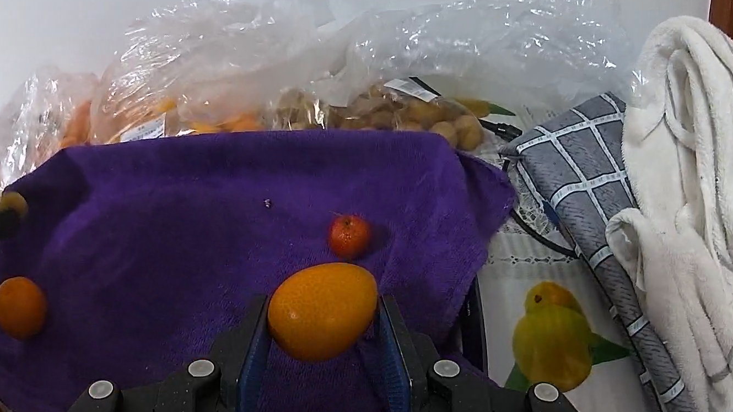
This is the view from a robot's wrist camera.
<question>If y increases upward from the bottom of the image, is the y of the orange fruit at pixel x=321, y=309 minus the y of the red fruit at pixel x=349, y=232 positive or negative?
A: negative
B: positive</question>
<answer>A</answer>
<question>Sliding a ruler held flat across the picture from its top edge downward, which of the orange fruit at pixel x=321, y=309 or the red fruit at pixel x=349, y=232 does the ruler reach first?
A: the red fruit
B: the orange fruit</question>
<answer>A</answer>
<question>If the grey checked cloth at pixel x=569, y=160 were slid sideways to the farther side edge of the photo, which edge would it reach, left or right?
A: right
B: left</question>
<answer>B</answer>
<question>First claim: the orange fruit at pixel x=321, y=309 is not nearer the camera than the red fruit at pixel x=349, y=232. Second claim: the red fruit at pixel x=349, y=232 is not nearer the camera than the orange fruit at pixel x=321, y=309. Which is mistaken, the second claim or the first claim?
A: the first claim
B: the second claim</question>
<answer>A</answer>
